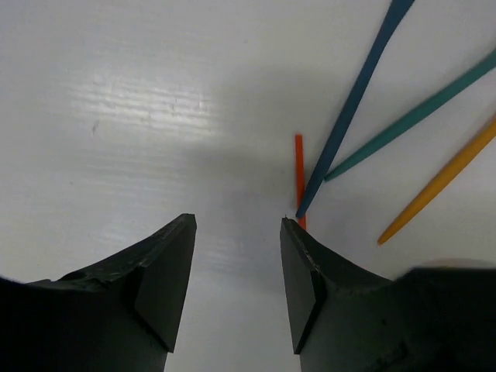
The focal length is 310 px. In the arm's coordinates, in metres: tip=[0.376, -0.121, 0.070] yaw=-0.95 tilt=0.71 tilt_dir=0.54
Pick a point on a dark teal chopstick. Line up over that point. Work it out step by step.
Dark teal chopstick: at (331, 147)
Going straight down, the gripper lands at: (234, 199)
Error right in the image ≈ 0.062 m
Error up in the image ≈ 0.035 m
Image right, in the arm's axes = (cos(yaw), sin(yaw)) = (cos(-0.95), sin(-0.95)) = (0.582, -0.813)
Image up, in the arm's axes = (-sin(yaw), cos(yaw)) = (0.813, 0.582)
Move = error right × image right + error up × image up = 0.062 × (0.582, -0.813) + 0.035 × (0.813, 0.582) = (0.065, -0.030) m
Target = tip + move = (0.376, -0.121) + (0.065, -0.030) = (0.441, -0.151) m
Distance to move = √(0.065² + (-0.030)²) = 0.072 m
Lined up before the move (within 0.02 m)? 0.072 ≥ 0.02, so no
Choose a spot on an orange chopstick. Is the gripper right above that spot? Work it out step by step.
Orange chopstick: at (298, 139)
Going straight down, the gripper lands at: (234, 199)
Error right in the image ≈ 0.041 m
Error up in the image ≈ 0.041 m
Image right, in the arm's axes = (cos(yaw), sin(yaw)) = (cos(-0.95), sin(-0.95)) = (0.582, -0.813)
Image up, in the arm's axes = (-sin(yaw), cos(yaw)) = (0.813, 0.582)
Move = error right × image right + error up × image up = 0.041 × (0.582, -0.813) + 0.041 × (0.813, 0.582) = (0.057, -0.009) m
Target = tip + move = (0.376, -0.121) + (0.057, -0.009) = (0.433, -0.130) m
Distance to move = √(0.057² + (-0.009)²) = 0.058 m
Lined up (within 0.02 m)? 0.058 ≥ 0.02, so no
